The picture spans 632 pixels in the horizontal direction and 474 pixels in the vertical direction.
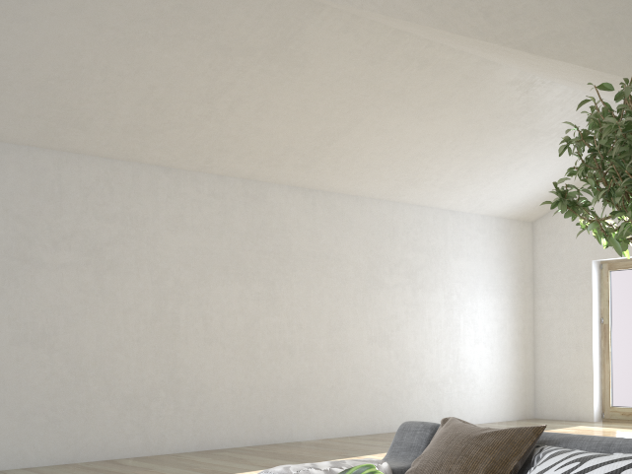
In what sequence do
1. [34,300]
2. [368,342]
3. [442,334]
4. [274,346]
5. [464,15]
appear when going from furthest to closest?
[442,334], [368,342], [274,346], [34,300], [464,15]

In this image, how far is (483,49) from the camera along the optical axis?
24.1 ft

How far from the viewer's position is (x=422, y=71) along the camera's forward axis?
8.25m

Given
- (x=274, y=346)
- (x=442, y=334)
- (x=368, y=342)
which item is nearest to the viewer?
(x=274, y=346)

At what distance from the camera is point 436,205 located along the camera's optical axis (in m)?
11.0

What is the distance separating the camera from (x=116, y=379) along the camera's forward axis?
8212 millimetres

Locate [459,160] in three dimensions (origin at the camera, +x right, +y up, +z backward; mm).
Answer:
(1640, 873, -10009)

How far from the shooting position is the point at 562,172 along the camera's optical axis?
10945 millimetres

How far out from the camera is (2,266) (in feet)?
25.4

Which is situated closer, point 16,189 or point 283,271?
point 16,189

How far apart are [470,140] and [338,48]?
2.52 metres

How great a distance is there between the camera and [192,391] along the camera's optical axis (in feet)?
28.4

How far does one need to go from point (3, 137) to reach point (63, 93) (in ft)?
2.52

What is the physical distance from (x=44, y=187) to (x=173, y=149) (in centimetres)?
120

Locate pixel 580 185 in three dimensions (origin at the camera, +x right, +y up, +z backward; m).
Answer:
(3.49, 0.69, -11.43)

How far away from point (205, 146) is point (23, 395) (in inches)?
110

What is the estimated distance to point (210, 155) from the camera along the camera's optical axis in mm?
8768

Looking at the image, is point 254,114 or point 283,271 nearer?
point 254,114

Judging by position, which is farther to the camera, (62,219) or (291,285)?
(291,285)

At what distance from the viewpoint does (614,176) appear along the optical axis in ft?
10.0

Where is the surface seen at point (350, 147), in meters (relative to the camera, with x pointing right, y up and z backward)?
(0.37, 0.92, -9.21)

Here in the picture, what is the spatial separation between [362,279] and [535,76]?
301 centimetres

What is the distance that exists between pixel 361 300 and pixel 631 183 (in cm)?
731
